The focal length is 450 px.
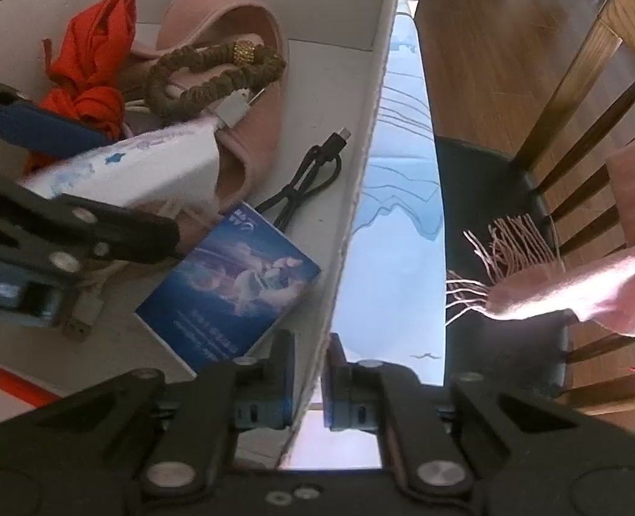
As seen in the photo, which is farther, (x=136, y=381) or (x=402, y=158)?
(x=402, y=158)

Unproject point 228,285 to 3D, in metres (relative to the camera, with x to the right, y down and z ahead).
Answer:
(-0.039, 0.012, 0.200)

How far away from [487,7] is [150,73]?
166.6 cm

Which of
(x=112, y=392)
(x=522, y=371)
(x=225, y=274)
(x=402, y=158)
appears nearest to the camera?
(x=112, y=392)

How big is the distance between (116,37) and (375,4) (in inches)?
6.49

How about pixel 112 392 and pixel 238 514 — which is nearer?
pixel 238 514

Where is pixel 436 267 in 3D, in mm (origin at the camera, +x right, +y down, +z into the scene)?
(66, 6, 250)

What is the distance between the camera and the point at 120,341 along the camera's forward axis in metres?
0.215

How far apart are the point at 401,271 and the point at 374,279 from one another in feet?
0.052

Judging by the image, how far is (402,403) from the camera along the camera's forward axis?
0.274ft

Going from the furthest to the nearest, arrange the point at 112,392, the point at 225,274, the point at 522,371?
1. the point at 522,371
2. the point at 225,274
3. the point at 112,392

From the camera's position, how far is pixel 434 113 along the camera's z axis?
1.217 m

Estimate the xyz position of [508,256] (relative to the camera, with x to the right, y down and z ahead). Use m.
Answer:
(0.265, 0.000, 0.601)

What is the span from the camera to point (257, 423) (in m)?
0.097

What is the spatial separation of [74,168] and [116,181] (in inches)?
0.74

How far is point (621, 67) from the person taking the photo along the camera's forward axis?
1.411 meters

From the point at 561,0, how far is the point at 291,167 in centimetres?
198.1

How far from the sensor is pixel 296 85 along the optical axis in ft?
0.946

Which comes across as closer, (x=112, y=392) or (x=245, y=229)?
(x=112, y=392)

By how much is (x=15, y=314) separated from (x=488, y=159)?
0.690 m

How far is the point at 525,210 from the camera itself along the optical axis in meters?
0.635

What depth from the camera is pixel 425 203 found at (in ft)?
0.869

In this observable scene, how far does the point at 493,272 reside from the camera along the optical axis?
59.3cm
